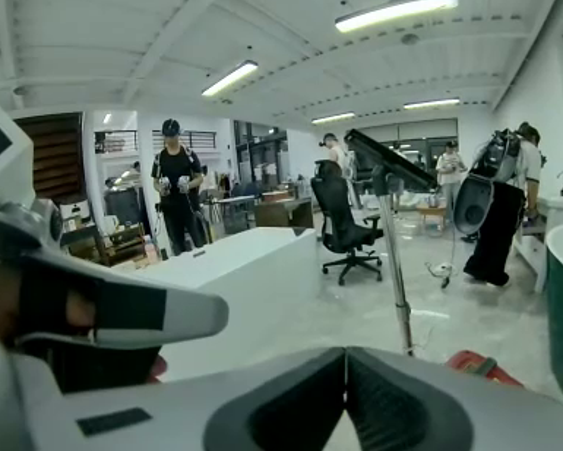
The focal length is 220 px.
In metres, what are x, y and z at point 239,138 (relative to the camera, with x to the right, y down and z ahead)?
(-1.101, -2.121, 5.456)

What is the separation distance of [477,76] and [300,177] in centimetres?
433.4

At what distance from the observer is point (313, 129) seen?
5054 millimetres

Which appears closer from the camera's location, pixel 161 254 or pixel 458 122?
pixel 161 254

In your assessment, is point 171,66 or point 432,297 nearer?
point 432,297

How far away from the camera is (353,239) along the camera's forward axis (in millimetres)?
1846

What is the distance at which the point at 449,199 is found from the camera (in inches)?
124.91

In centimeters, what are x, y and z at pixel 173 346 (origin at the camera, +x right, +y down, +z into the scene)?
(-51.5, 52.6, 93.4)

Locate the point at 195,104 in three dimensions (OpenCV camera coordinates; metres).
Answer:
(-1.873, -2.443, 4.390)

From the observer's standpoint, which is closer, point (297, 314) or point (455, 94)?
point (297, 314)

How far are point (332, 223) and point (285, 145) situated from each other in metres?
3.719

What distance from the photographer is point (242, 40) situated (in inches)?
98.21

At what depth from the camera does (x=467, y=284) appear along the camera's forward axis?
142.3cm

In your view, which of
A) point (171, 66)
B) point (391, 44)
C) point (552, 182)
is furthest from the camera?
point (171, 66)

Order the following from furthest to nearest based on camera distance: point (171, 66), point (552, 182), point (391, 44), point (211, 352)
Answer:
point (171, 66) → point (391, 44) → point (552, 182) → point (211, 352)

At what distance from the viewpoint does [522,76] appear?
5.561 ft

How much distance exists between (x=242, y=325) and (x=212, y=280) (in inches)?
13.38

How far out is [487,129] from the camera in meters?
3.076

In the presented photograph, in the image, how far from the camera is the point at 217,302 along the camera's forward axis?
0.130 m

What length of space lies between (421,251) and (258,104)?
4.541 meters

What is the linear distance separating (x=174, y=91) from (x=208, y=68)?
39.05 inches

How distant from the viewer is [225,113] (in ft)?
15.786

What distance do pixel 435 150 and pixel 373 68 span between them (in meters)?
2.207
